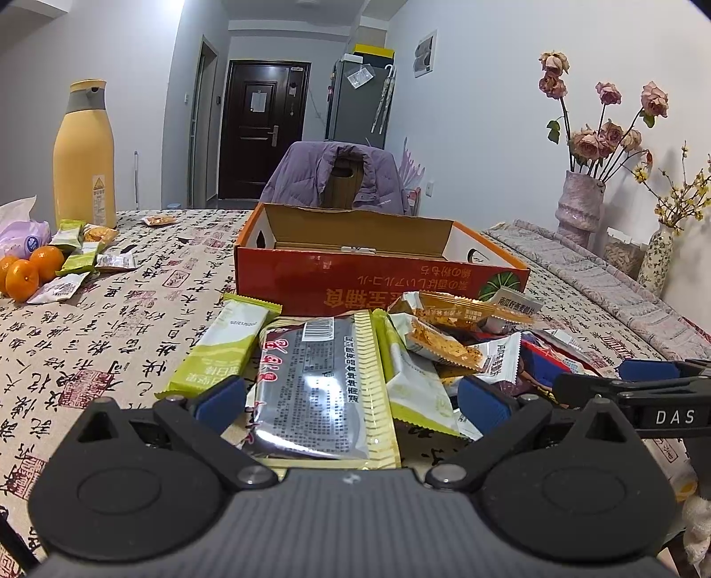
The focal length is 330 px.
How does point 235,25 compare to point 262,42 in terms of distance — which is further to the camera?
point 262,42

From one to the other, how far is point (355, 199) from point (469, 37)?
125.5cm

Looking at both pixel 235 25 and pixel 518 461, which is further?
pixel 235 25

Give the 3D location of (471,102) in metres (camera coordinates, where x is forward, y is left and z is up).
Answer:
(1.451, -0.622, 1.017)

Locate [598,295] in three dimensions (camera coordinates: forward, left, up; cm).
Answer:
(48.2, -44.4, 0.3)

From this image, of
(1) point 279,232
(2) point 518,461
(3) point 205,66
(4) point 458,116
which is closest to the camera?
(2) point 518,461

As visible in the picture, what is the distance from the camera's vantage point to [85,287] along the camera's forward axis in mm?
309

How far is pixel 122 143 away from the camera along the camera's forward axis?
6.703ft

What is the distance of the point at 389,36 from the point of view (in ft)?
9.054

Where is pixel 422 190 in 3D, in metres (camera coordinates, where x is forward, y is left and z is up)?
(2.116, -0.463, 0.706)

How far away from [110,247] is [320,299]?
401 mm

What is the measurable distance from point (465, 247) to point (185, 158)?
3.302 meters

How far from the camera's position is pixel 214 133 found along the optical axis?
12.495 feet

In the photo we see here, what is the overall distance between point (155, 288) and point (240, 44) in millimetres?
4832

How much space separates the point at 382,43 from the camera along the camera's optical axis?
2.951m

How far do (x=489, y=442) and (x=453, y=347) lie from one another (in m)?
0.182

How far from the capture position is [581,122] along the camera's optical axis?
779 mm

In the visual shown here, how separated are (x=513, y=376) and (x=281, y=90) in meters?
4.870

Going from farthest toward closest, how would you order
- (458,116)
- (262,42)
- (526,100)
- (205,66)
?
(262,42) > (205,66) > (458,116) > (526,100)

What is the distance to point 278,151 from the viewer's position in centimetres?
431.8

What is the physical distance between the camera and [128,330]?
0.262 meters

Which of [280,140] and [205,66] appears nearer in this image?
[205,66]

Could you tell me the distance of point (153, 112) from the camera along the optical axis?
2019mm
